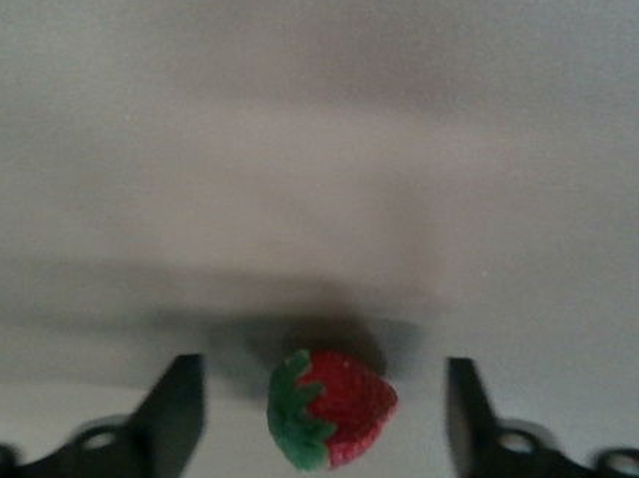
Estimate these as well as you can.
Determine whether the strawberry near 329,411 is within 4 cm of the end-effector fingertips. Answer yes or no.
Yes
